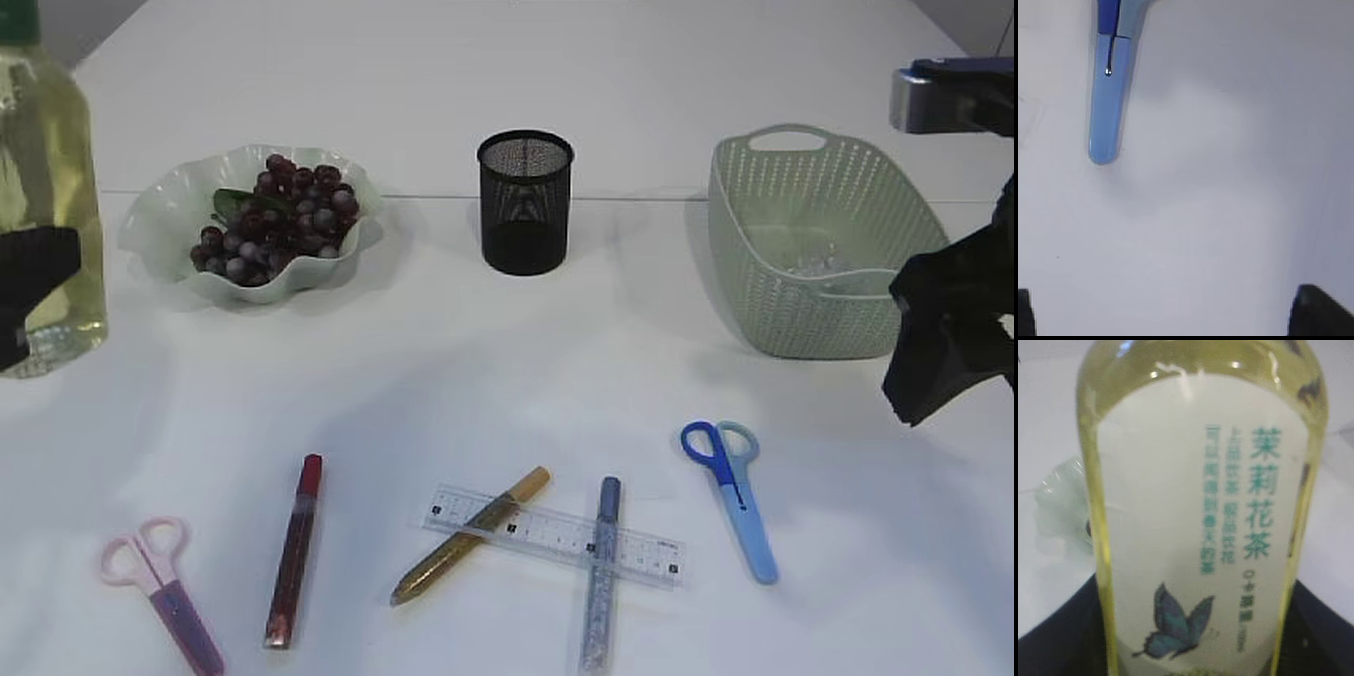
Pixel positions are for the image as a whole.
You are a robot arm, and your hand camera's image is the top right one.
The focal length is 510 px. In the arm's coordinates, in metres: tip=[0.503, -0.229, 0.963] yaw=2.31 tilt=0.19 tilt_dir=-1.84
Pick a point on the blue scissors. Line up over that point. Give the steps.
Blue scissors: at (1115, 36)
Where the gripper would land: (1184, 158)
Offset right in the image ~ -0.037 m
Offset up in the image ~ 0.065 m
Image right, in the arm's axes = (cos(yaw), sin(yaw)) = (cos(2.31), sin(2.31)) = (-0.674, 0.739)
Image up, in the arm's axes = (-sin(yaw), cos(yaw)) = (-0.739, -0.674)
Move = offset right * image right + offset up * image up = -0.037 * (-0.674, 0.739) + 0.065 * (-0.739, -0.674) = (-0.023, -0.071) m
Goal = tip + move = (0.503, -0.229) + (-0.023, -0.071) = (0.480, -0.300) m
Distance to move = sqrt((-0.023)**2 + (-0.071)**2) = 0.075 m
Lined up before the move (within 0.02 m)? 0.075 >= 0.02, so no
